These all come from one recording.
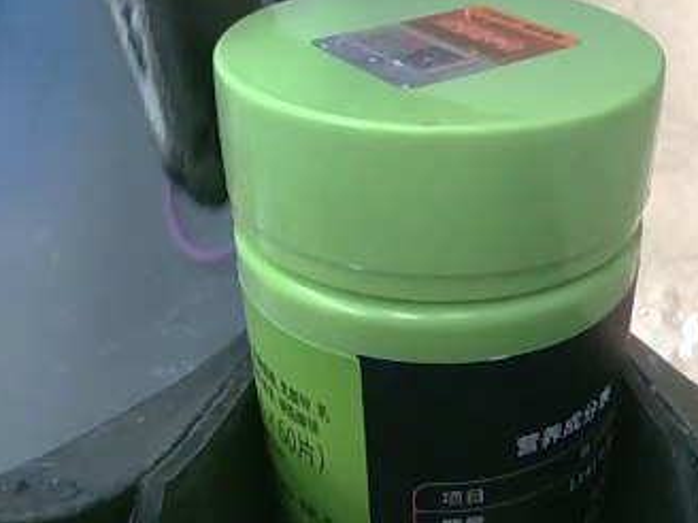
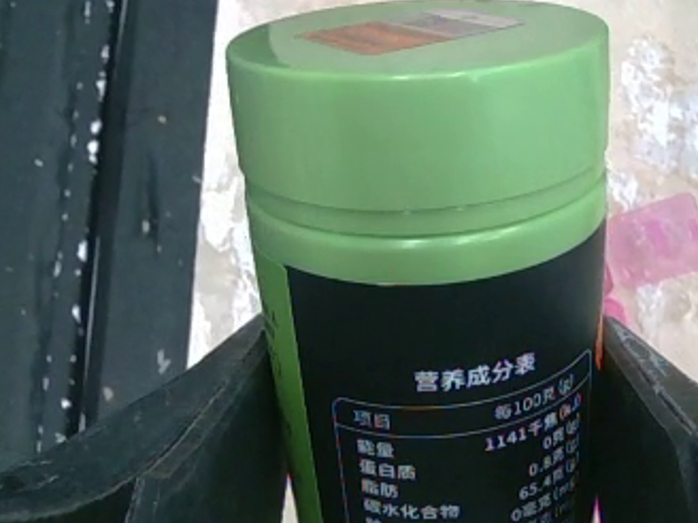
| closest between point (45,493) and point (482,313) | point (45,493) |
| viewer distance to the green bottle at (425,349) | 0.100 meters |
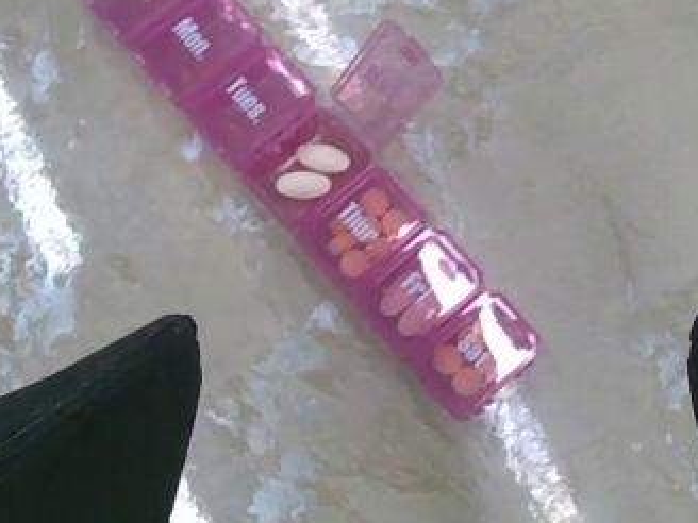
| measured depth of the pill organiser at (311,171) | 0.299 meters |
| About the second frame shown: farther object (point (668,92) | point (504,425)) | point (668,92) |
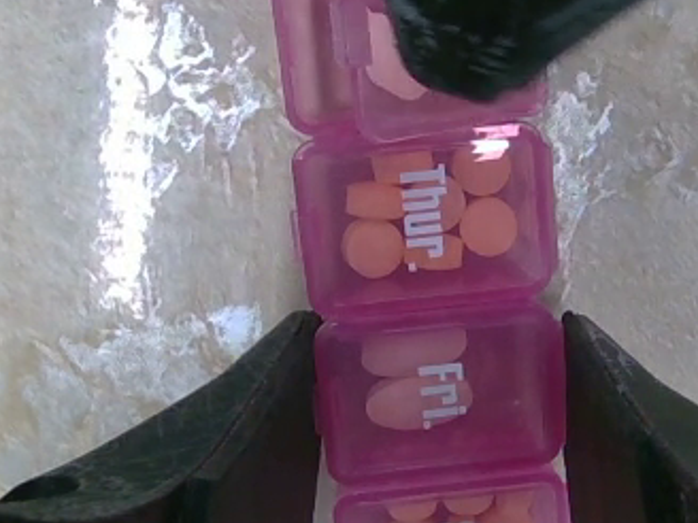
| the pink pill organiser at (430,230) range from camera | 0.130 meters |
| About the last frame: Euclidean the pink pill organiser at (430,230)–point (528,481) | 0.045 meters |
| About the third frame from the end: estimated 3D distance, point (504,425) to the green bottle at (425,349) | 0.016 meters |
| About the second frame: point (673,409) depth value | 0.096 meters |
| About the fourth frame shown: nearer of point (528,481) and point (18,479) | point (528,481) |
